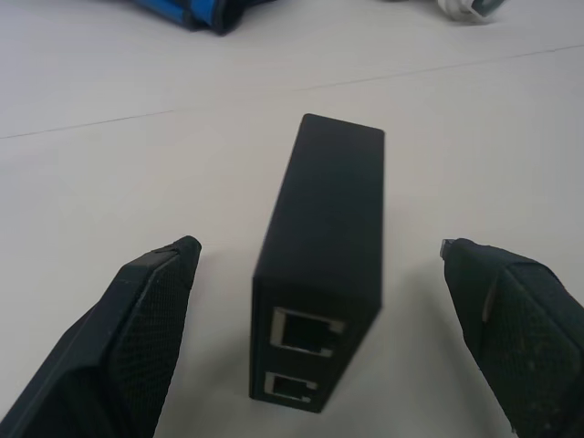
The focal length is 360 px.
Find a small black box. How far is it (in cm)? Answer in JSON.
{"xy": [322, 265], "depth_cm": 6.1}
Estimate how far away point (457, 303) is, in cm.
8.7
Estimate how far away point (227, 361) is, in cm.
9.3
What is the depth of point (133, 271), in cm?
7.0
